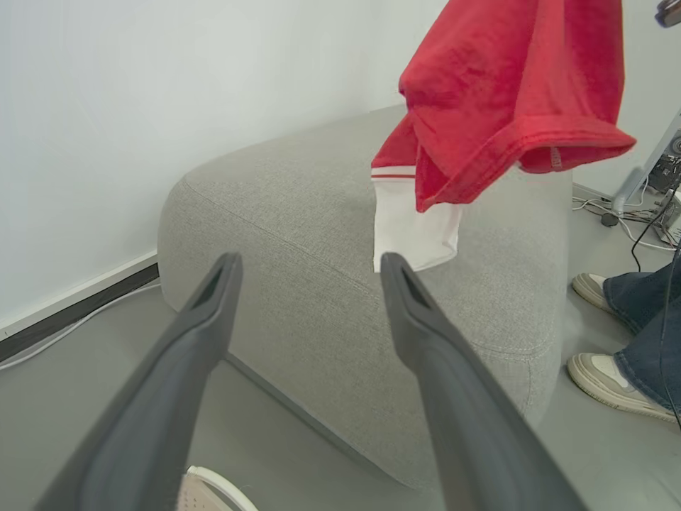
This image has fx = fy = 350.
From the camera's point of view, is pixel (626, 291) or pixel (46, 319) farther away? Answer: Pixel (626, 291)
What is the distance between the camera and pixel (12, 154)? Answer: 37.1 cm
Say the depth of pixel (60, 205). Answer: 45.4 cm
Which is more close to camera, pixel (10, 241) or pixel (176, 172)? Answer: Pixel (10, 241)
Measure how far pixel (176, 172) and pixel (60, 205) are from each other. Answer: 20.4 cm
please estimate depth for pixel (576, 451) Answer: 61.0 cm
